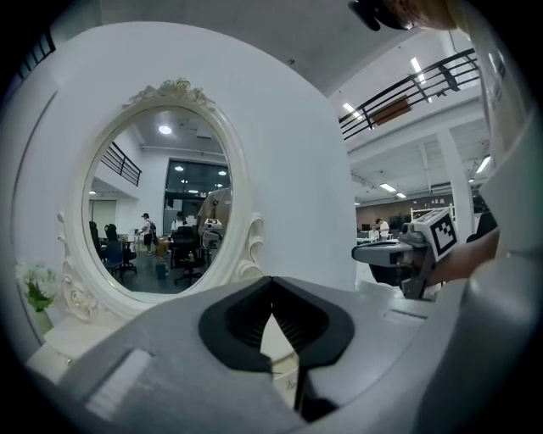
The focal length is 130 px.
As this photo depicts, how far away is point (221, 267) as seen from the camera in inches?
11.87

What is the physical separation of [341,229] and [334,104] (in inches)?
152.36

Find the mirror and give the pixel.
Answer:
(158, 219)

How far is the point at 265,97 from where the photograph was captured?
1.539 ft

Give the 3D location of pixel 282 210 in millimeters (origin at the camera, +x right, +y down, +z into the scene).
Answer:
(45, -15, 462)

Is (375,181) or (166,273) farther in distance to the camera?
(375,181)

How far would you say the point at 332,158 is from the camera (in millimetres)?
631

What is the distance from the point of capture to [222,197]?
1.113ft

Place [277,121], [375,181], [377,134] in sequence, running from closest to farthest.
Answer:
[277,121]
[377,134]
[375,181]

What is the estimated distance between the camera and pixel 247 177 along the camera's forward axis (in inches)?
14.19

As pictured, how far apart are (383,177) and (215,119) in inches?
186.09

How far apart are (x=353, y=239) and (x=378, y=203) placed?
5277 mm

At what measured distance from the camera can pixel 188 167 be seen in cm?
33.5

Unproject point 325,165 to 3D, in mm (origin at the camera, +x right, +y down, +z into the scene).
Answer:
(277, -248, 595)

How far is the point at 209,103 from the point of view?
304 mm

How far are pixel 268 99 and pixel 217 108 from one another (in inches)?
11.83

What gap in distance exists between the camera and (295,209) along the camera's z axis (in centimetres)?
48.8

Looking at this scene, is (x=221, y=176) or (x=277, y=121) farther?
(x=277, y=121)
